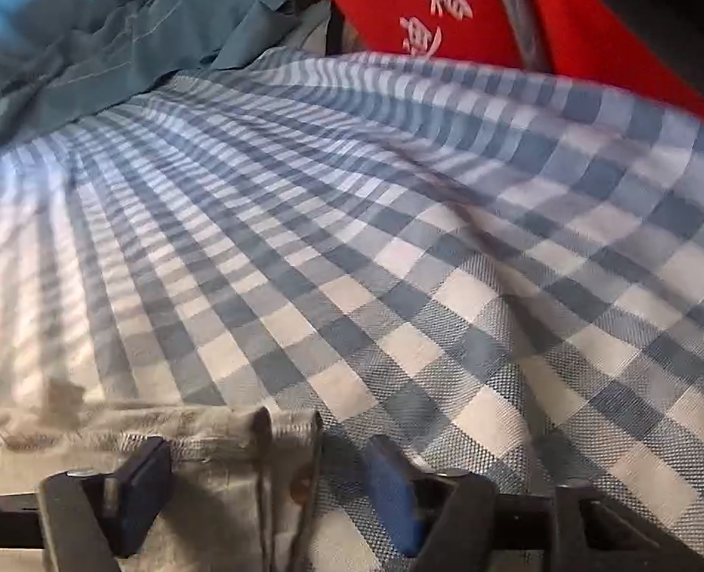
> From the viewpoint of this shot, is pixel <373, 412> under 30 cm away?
Yep
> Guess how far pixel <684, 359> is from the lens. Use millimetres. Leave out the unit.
173
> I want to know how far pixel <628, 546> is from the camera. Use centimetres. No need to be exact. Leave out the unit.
7
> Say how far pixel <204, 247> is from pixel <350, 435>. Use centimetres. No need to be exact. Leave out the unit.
18
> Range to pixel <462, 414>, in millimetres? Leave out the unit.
167
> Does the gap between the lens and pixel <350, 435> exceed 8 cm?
Yep
